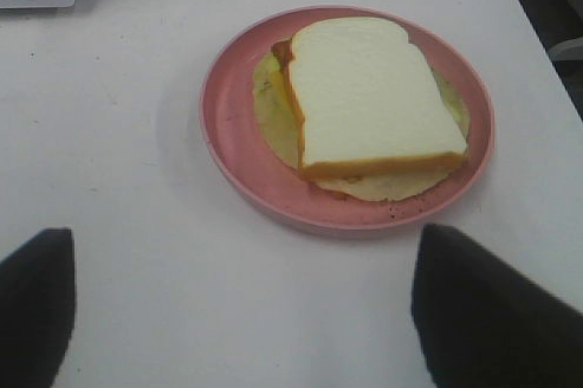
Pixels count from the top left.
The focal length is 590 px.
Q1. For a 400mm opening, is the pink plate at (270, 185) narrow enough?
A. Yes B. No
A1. A.

